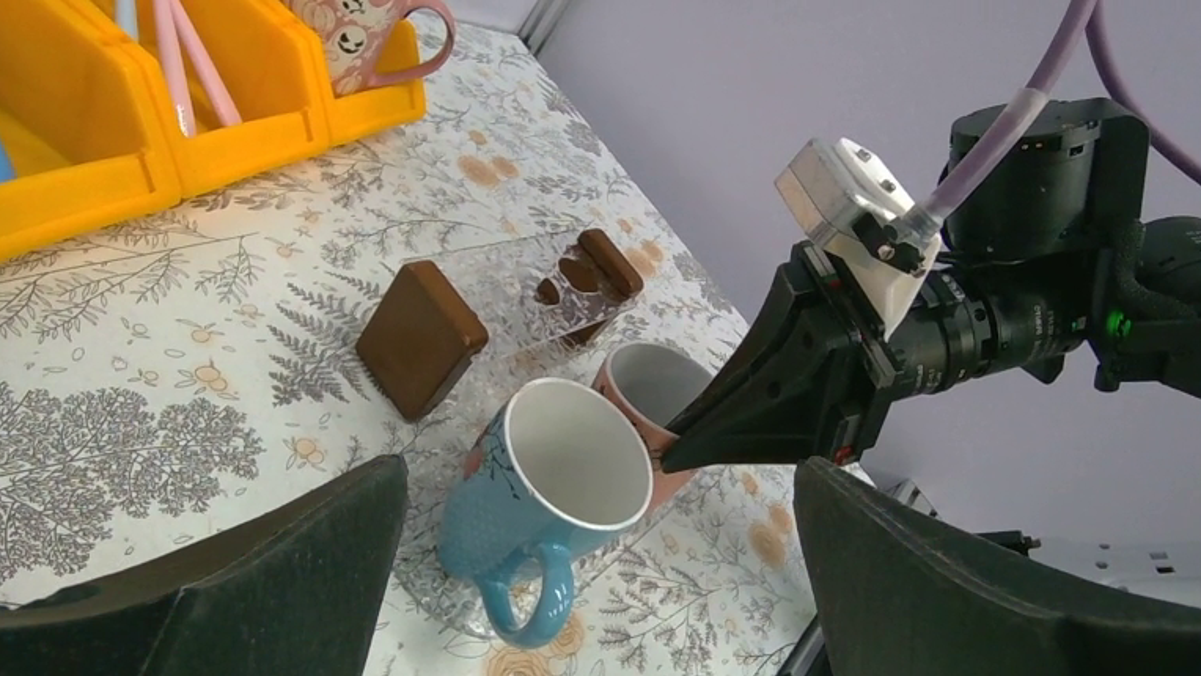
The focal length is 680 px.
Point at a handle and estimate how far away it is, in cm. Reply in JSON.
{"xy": [532, 635], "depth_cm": 27.9}
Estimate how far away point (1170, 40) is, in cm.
56.8
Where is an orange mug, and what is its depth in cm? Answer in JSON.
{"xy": [651, 381], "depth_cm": 41.7}
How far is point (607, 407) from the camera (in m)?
0.347
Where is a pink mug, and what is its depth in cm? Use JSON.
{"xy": [351, 30], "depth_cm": 44.5}
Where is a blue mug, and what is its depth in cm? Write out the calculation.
Position in the image: (582, 447)
Edges: (480, 588), (612, 405)
Apparent span = √((612 − 480)² + (588 − 405)²) = 226 px
Physical span ≈ 11.1 cm
Depth = focal length × physical span ÷ apparent span = 680 × 11.1 ÷ 226 = 33.4 cm
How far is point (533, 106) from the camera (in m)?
0.761
